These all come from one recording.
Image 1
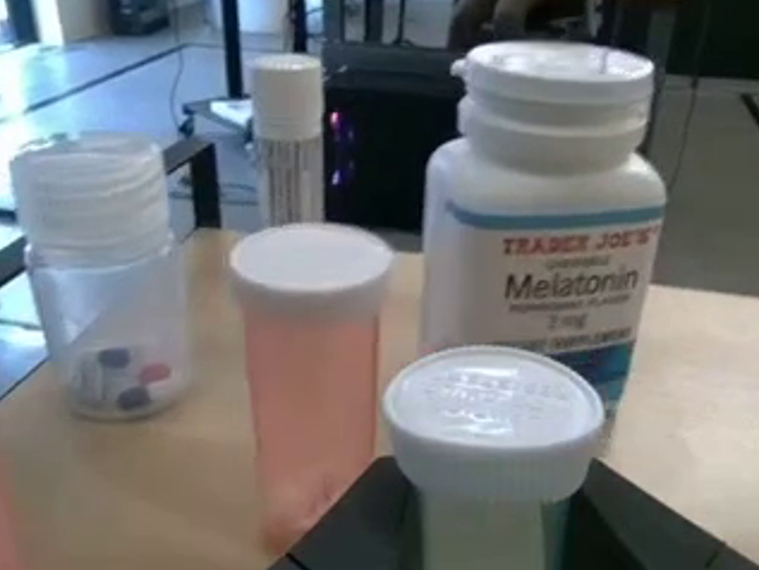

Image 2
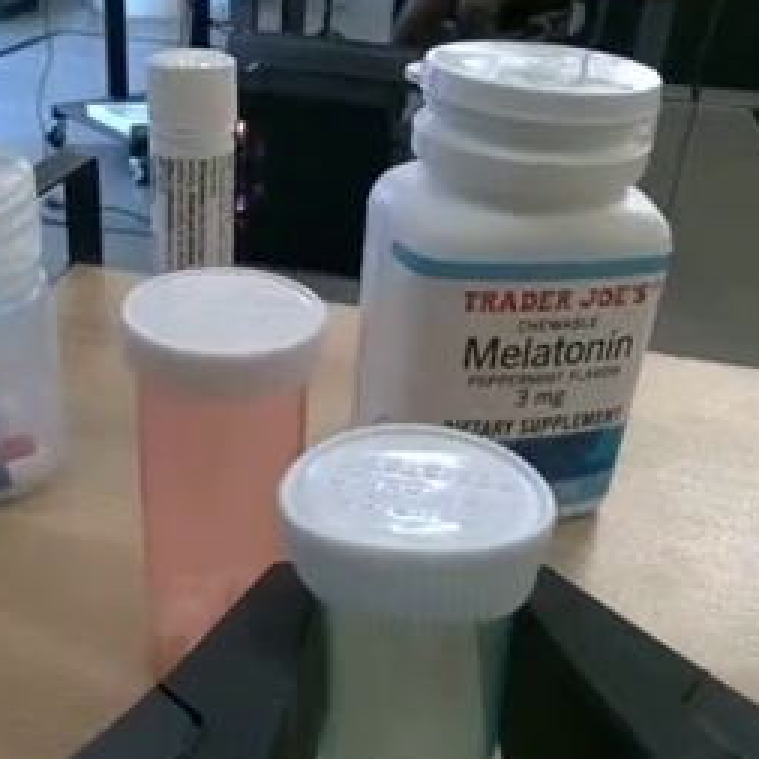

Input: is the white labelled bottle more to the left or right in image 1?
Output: Right
